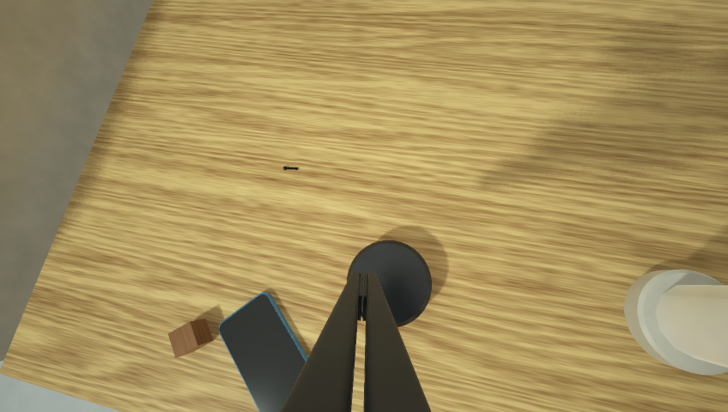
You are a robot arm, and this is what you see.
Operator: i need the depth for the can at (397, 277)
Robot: 29.2 centimetres.
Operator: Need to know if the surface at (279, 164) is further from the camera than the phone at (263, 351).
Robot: Yes.
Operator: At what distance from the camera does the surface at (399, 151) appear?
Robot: 36.1 centimetres.
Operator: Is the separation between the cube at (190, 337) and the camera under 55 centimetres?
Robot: Yes.
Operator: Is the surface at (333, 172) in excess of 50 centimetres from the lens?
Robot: No.
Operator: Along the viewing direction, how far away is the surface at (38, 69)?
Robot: 40.1 centimetres.
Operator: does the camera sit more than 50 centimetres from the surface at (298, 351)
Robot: No.
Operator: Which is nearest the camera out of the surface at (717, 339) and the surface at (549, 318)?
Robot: The surface at (717, 339).
